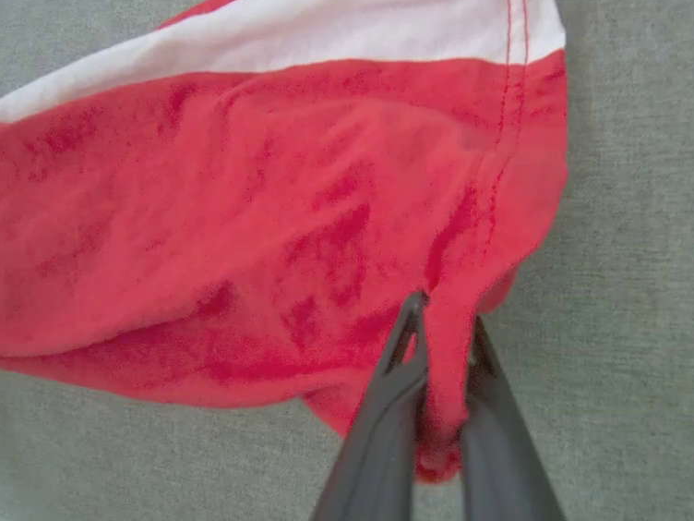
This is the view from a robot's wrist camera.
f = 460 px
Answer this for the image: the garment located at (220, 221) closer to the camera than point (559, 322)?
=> no
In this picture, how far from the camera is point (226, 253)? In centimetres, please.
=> approx. 15.0 centimetres
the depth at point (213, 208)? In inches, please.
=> approx. 6.3 inches
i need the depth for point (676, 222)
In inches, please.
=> approx. 4.3 inches
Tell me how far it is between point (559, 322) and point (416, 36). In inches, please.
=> approx. 3.8 inches
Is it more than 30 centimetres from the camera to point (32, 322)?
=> no
